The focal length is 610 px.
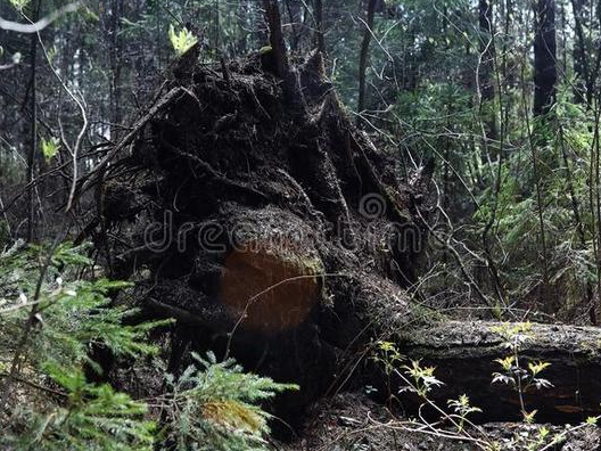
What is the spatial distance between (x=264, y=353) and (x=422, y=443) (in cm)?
111

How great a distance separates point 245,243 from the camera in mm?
3705

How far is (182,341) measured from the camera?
151 inches

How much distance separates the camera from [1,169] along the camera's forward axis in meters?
9.76

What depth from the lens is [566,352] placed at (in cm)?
356

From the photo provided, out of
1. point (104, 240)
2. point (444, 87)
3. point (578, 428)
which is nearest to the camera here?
point (578, 428)

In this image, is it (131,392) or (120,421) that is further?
(131,392)

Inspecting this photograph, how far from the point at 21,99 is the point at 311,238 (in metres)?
8.63

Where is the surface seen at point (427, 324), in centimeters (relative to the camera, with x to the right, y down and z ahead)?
(85, 66, 405)

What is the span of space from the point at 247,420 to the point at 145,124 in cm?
214

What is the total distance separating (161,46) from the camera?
9935 millimetres

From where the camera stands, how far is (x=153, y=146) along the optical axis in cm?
404

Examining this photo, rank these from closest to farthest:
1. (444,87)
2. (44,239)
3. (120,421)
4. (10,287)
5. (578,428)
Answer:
1. (120,421)
2. (10,287)
3. (578,428)
4. (44,239)
5. (444,87)

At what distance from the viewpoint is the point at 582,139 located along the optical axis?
22.5ft

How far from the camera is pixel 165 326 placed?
3.99m

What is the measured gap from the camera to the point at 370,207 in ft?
16.5

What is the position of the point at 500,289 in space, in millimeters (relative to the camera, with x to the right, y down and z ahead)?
(1859, 598, 5637)

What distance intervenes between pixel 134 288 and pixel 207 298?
0.59 metres

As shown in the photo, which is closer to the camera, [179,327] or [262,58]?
[179,327]

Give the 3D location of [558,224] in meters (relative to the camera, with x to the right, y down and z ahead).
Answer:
(2.94, -0.01, 6.91)

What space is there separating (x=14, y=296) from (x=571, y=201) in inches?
237

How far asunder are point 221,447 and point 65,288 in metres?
0.82

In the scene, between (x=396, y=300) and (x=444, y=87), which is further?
(x=444, y=87)
